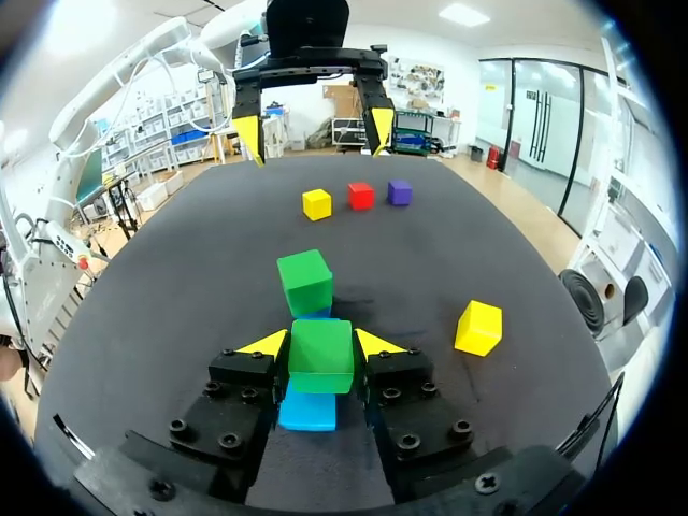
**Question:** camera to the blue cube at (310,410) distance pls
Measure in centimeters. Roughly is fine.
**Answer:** 10

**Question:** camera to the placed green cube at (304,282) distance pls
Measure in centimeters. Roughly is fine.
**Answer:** 14

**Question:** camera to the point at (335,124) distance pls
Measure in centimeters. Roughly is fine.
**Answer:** 333

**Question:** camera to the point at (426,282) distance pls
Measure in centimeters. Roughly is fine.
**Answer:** 21

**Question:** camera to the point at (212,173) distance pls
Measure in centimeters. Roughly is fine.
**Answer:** 52

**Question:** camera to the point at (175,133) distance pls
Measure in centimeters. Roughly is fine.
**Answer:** 341

